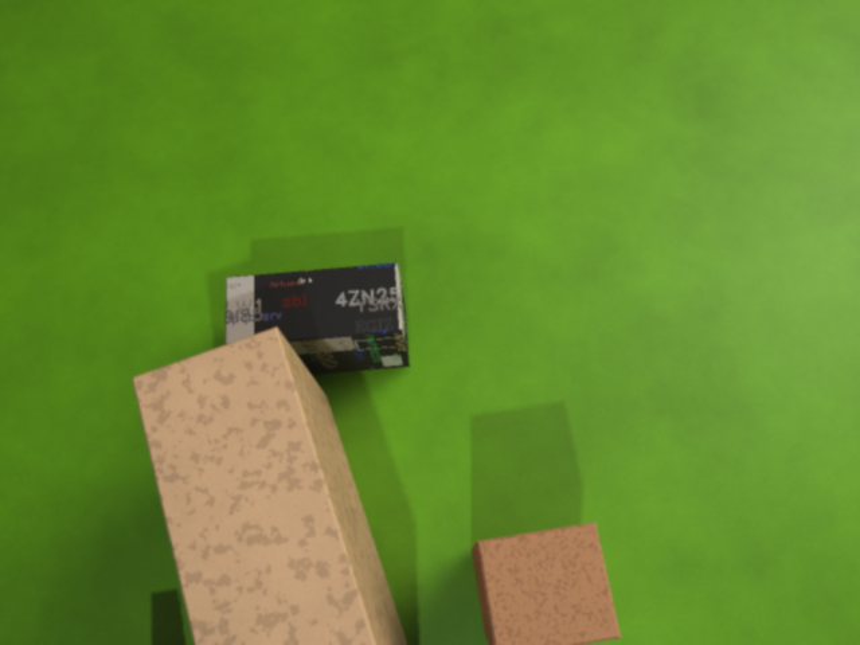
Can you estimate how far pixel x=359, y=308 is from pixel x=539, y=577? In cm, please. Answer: 12.6
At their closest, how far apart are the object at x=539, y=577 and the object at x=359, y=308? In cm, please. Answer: 8.6
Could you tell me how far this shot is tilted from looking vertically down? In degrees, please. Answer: 19
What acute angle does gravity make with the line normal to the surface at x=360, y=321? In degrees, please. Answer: 0
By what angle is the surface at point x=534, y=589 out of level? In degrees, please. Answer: 0
